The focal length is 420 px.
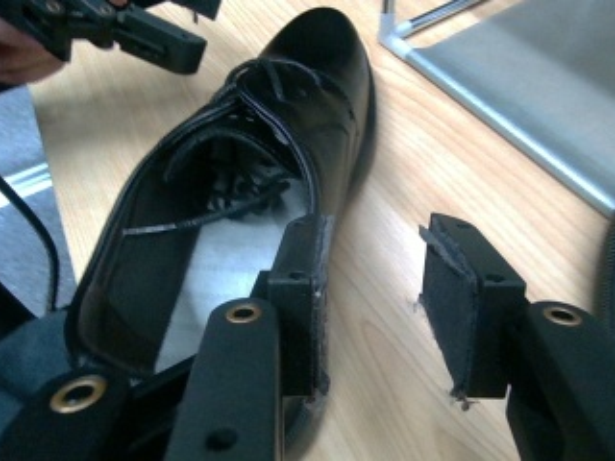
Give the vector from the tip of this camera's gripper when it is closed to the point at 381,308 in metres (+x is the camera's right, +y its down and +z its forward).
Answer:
(0.023, 0.035, 0.108)

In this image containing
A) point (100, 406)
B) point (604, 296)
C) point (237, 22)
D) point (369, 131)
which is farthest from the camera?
point (237, 22)

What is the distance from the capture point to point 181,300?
0.22 metres

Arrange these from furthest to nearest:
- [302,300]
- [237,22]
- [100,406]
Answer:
1. [237,22]
2. [302,300]
3. [100,406]

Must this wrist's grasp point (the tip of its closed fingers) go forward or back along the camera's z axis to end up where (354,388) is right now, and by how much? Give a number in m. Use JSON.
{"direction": "forward", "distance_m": 0.088}

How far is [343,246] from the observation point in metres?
0.24

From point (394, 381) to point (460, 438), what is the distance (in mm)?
38

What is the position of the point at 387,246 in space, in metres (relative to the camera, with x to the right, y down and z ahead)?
(0.046, 0.009, 0.239)

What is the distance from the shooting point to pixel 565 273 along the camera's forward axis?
0.719 ft

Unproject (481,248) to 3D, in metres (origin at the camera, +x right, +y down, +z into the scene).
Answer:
(0.037, 0.004, 0.087)

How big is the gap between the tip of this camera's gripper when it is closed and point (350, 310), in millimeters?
116

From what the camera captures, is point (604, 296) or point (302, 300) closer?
point (302, 300)

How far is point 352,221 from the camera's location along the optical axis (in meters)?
0.25

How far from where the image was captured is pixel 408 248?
23.7 cm

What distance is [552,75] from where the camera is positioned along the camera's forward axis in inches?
11.77

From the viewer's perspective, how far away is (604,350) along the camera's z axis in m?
0.06

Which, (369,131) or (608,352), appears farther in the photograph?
(369,131)

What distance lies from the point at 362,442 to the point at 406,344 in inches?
1.98

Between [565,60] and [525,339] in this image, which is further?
[565,60]

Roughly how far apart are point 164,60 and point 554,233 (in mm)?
241

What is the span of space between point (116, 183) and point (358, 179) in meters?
0.16

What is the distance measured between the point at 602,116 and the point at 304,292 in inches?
11.68

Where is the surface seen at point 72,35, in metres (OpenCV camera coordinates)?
(-0.117, -0.097, 0.215)

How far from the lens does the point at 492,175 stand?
0.852 ft

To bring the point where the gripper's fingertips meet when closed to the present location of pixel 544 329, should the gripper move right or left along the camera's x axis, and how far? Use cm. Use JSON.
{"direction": "right", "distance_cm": 2.2}

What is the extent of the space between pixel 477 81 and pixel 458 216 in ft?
0.40

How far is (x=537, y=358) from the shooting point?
64 mm
